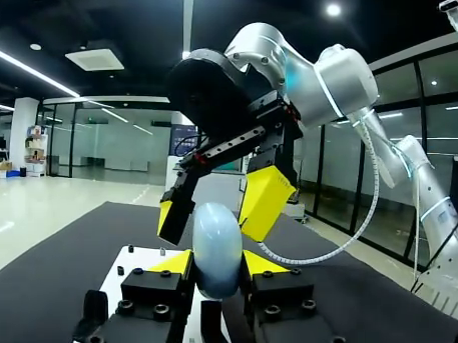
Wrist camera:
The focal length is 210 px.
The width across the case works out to 26 mm.
